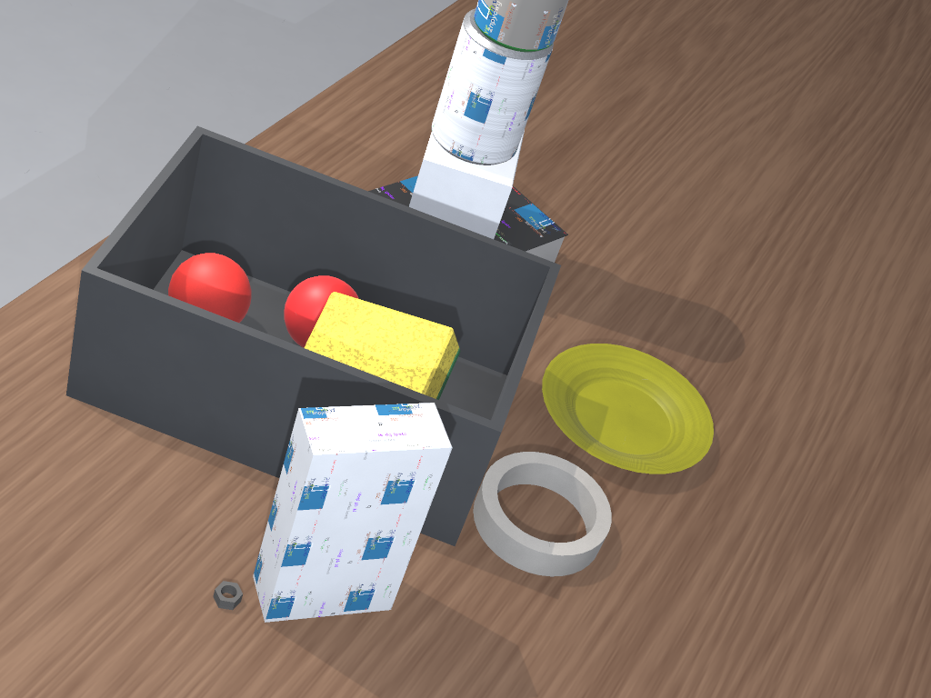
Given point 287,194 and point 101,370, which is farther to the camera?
point 287,194

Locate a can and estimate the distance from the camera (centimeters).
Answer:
[486,97], 115.9 centimeters

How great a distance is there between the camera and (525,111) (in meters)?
1.182

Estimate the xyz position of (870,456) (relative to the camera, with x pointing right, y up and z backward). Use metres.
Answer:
(0.344, -0.091, -1.250)

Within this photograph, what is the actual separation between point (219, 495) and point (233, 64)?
1.728 meters

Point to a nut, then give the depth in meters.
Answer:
[230,590], 0.968 meters

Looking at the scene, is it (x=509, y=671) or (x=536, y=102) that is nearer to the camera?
(x=509, y=671)

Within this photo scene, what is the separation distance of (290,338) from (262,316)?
3.1cm

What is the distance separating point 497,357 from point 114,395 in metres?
0.312

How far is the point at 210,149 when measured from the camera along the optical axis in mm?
1136

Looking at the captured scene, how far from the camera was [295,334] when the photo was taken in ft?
3.711

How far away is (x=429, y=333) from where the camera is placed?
1.061 meters

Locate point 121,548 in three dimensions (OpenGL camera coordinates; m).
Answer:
(-0.228, -0.132, -0.974)

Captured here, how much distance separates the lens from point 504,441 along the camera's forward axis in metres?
1.145

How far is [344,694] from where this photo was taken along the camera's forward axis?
937 mm

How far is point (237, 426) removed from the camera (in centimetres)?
103.5

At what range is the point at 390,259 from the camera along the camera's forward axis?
1.156 meters

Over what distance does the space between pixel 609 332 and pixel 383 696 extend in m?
0.448

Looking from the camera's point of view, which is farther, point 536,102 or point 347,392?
point 536,102
